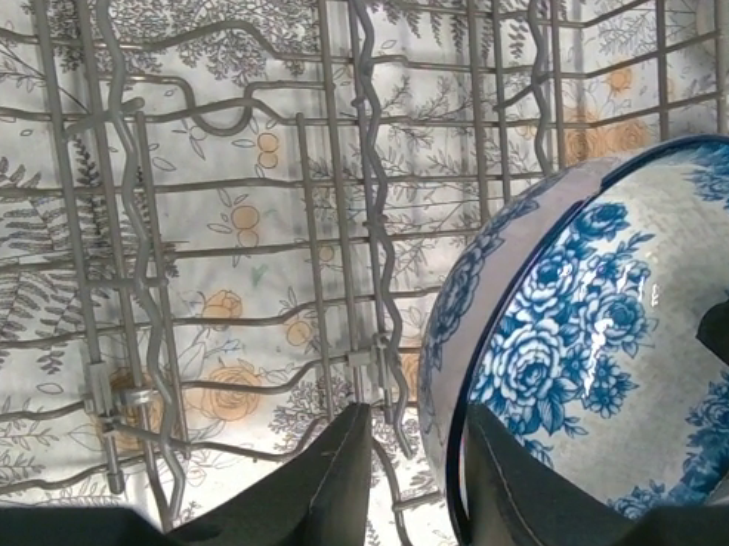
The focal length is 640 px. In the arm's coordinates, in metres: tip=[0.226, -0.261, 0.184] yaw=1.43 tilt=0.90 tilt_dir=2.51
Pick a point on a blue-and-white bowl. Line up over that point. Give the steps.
Blue-and-white bowl: at (589, 277)
Spot straight below the gripper: (232, 333)
Error right in the picture ≈ 0.064 m
Error up in the picture ≈ 0.030 m
Picture right, in the arm's axes = (cos(yaw), sin(yaw)) = (cos(1.43), sin(1.43)) = (0.140, 0.990)
Picture up, in the arm's axes = (-sin(yaw), cos(yaw)) = (-0.990, 0.140)
Move = error right * picture right + error up * picture up = 0.064 * (0.140, 0.990) + 0.030 * (-0.990, 0.140) = (-0.021, 0.068) m
New position = tip + move = (0.226, -0.261) + (-0.021, 0.068) = (0.205, -0.193) m
Distance to move = sqrt((-0.021)^2 + 0.068^2) = 0.071 m
Lined up to begin with (within 0.02 m)? 0.071 >= 0.02, so no
